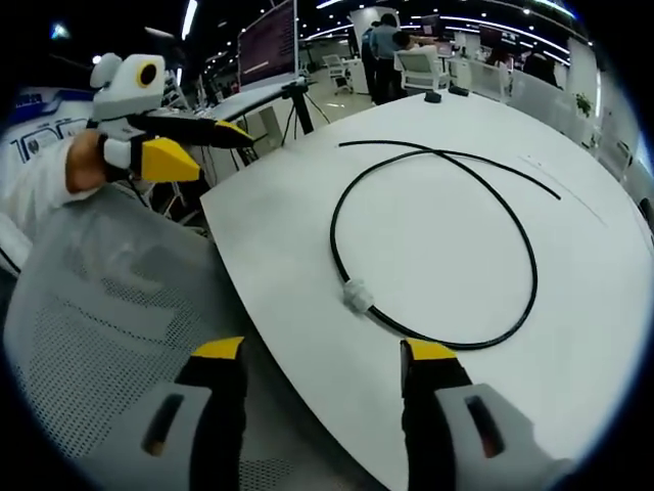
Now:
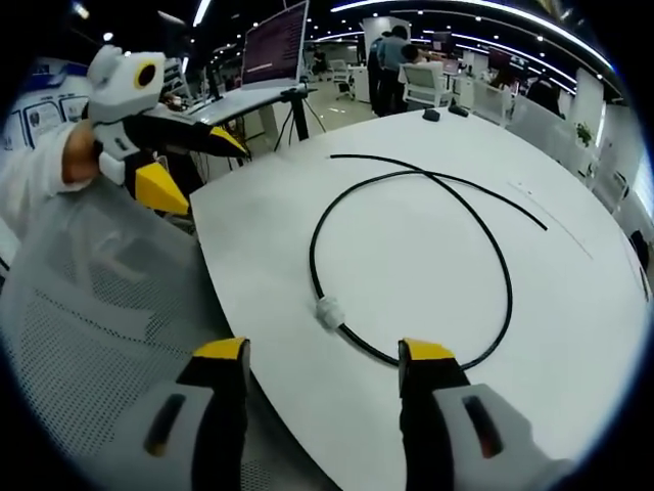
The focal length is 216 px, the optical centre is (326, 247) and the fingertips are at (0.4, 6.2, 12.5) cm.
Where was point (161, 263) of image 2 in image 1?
[178, 266]
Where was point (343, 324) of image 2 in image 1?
[372, 306]
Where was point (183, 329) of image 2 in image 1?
[203, 329]
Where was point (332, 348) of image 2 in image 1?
[361, 332]
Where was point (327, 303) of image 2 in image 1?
[354, 286]
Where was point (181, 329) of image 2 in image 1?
[202, 329]
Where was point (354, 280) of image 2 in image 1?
[379, 261]
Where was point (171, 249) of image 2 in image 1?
[186, 253]
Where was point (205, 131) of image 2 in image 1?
[210, 124]
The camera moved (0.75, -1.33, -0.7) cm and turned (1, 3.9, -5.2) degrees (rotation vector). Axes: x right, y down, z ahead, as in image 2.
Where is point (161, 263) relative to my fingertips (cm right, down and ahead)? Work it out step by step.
Same point in image 1: (178, 266)
Lens distortion: too large to triangulate
Depth by eye ~ 21.4 cm
Right of the camera ~ -20.9 cm
Down from the camera ~ 2.1 cm
Offset = (right, down, depth) - fingertips = (-20.9, 2.1, 21.4) - (0.4, 6.2, 12.5) = (-21.3, -4.1, 8.9) cm
Between the fingers? no
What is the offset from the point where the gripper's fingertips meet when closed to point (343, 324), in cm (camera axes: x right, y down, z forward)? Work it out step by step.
Same point in image 1: (372, 306)
Lens distortion: too large to triangulate
Depth by eye ~ 20.2 cm
Right of the camera ~ 1.6 cm
Down from the camera ~ 7.6 cm
Offset = (right, down, depth) - fingertips = (1.6, 7.6, 20.2) - (0.4, 6.2, 12.5) = (1.2, 1.4, 7.7) cm
Between the fingers? no
